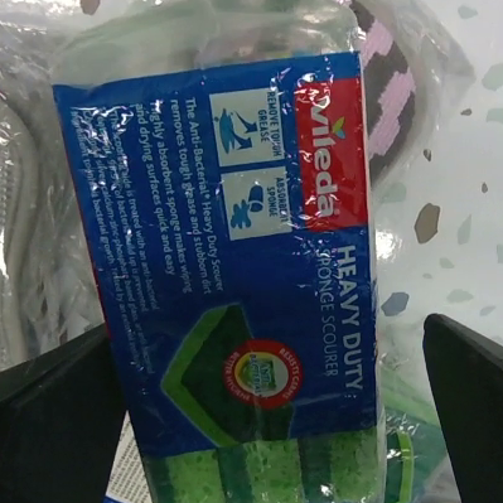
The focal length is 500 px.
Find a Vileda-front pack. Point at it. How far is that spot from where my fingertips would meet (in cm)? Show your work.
Where the fingertips would meet: at (280, 327), depth ≈ 14.9 cm
Vileda-front pack: at (212, 114), depth ≈ 9.4 cm
Forward = object depth − fingertip depth = 9.4 − 14.9 = -5.5 cm
Right of the fingertips ≈ -1.2 cm
Down from the fingertips ≈ -4.7 cm
Straight-line distance = √(forward² + right² + down²) = √((-5.5)² + (-1.2)² + (-4.7)²) = 7.3 cm
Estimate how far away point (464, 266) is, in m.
0.256
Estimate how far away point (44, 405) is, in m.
0.092
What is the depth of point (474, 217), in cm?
24.7
